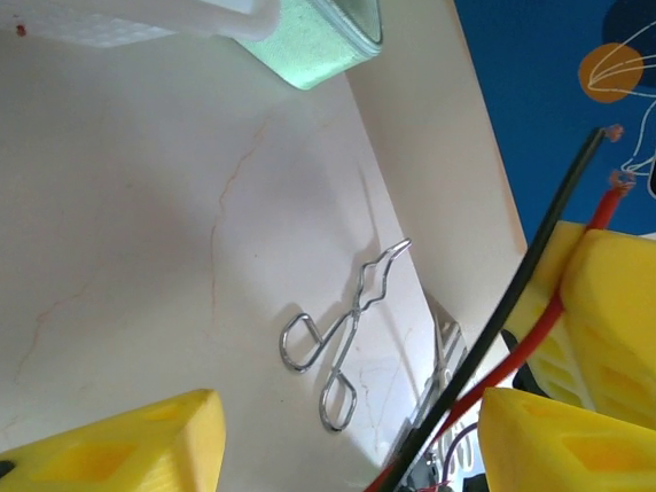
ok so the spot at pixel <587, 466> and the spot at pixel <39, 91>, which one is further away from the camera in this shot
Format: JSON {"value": "spot at pixel <39, 91>"}
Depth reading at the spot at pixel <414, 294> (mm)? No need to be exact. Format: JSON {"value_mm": 557}
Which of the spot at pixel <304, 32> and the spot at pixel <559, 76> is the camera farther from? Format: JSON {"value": "spot at pixel <559, 76>"}
